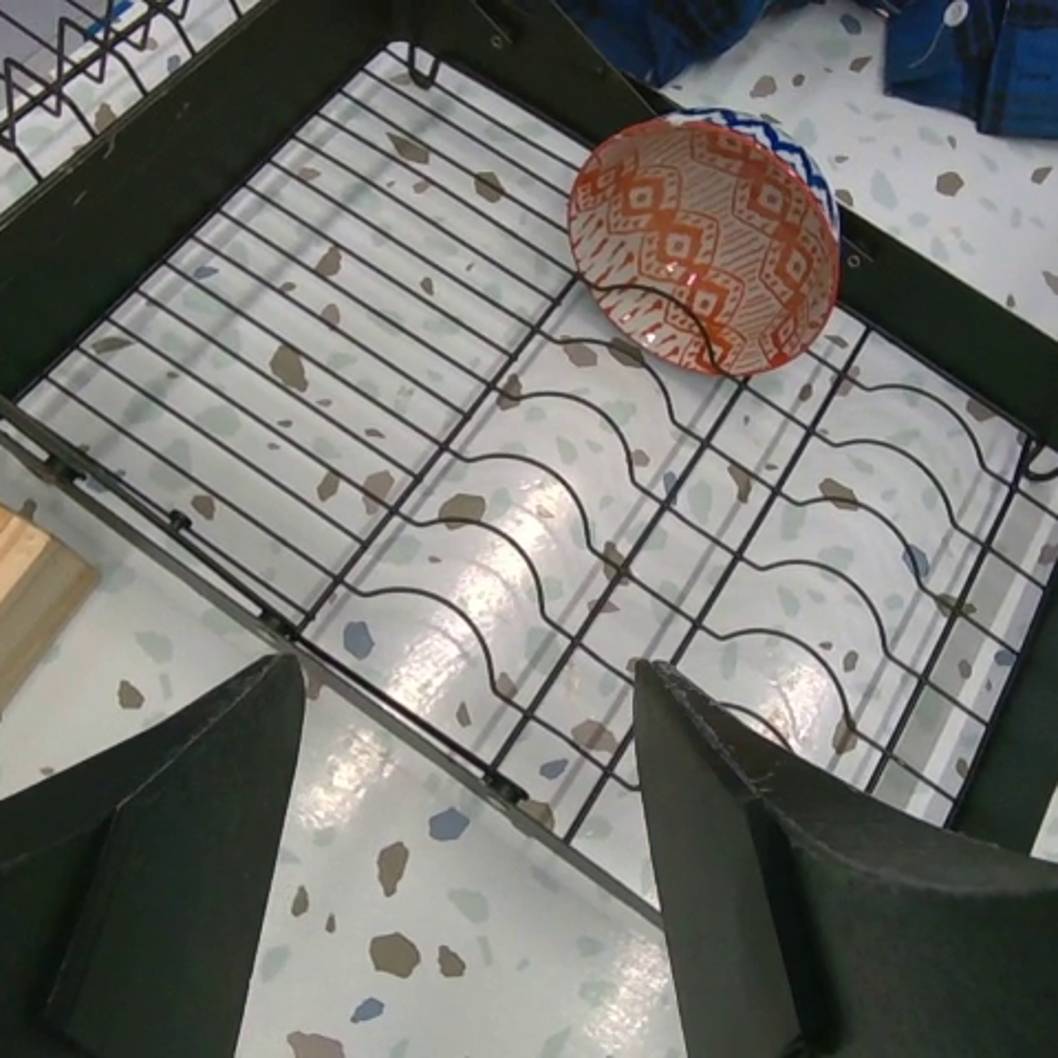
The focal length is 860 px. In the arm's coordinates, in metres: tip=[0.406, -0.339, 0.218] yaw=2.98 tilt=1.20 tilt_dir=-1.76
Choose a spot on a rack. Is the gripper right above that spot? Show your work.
Rack: at (340, 384)
Going straight down, the gripper lands at: (447, 775)
Offset right in the image ≈ -0.053 m
Offset up in the image ≈ 0.170 m
Image right, in the arm's axes = (cos(yaw), sin(yaw)) = (cos(2.98), sin(2.98)) = (-0.987, 0.161)
Image up, in the arm's axes = (-sin(yaw), cos(yaw)) = (-0.161, -0.987)
Move = offset right · image right + offset up · image up = -0.053 · (-0.987, 0.161) + 0.170 · (-0.161, -0.987) = (0.025, -0.176) m
New position = tip + move = (0.406, -0.339) + (0.025, -0.176) = (0.431, -0.515) m
Distance to move = √(0.025² + (-0.176)²) = 0.178 m
Lined up (within 0.02 m)? 0.178 ≥ 0.02, so no
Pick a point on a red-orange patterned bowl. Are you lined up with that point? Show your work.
Red-orange patterned bowl: at (688, 214)
Going straight down, the gripper lands at: (447, 775)
Offset right in the image ≈ 0.092 m
Offset up in the image ≈ 0.219 m
Image right, in the arm's axes = (cos(yaw), sin(yaw)) = (cos(2.98), sin(2.98)) = (-0.987, 0.161)
Image up, in the arm's axes = (-sin(yaw), cos(yaw)) = (-0.161, -0.987)
Move = offset right · image right + offset up · image up = 0.092 · (-0.987, 0.161) + 0.219 · (-0.161, -0.987) = (-0.126, -0.201) m
New position = tip + move = (0.406, -0.339) + (-0.126, -0.201) = (0.280, -0.540) m
Distance to move = √((-0.126)² + (-0.201)²) = 0.237 m
Lined up (within 0.02 m)? 0.237 ≥ 0.02, so no
